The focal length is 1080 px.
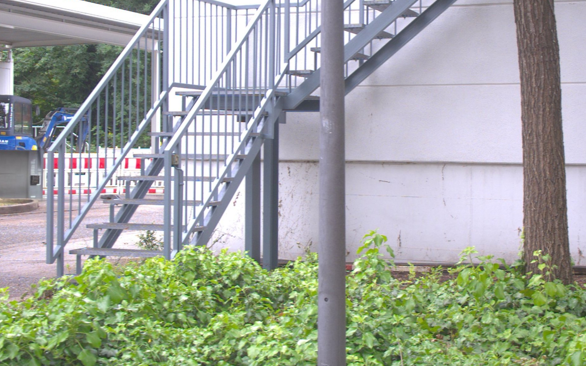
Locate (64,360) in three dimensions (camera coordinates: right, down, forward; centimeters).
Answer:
(-98, 76, 466)

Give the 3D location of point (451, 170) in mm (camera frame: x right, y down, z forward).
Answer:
(1546, -117, 10525)

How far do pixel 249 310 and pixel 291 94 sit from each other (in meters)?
4.29

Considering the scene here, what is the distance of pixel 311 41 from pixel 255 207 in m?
1.82

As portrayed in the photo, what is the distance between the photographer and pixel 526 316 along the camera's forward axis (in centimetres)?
573

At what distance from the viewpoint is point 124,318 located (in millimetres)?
5503

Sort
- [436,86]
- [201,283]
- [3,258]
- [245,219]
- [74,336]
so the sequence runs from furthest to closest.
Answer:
1. [3,258]
2. [245,219]
3. [436,86]
4. [201,283]
5. [74,336]

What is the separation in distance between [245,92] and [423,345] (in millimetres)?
6158

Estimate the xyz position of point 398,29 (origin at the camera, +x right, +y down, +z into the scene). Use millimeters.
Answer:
(1045, -1507, 10658)

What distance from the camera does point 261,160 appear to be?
10449 millimetres

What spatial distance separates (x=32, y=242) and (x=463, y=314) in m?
9.87

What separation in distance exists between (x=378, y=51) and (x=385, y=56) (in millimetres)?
252

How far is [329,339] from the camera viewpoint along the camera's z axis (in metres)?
4.94

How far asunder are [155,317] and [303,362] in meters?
1.15

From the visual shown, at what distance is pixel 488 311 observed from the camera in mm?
5948

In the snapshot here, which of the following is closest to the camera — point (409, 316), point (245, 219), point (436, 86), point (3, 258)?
point (409, 316)

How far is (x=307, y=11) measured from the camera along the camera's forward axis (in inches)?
434

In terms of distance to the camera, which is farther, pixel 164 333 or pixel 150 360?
pixel 164 333

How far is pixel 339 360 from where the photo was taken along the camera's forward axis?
4.01m

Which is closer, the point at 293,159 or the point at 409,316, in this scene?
the point at 409,316

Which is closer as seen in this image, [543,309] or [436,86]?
[543,309]

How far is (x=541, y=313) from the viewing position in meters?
5.63

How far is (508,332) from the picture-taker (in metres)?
5.15
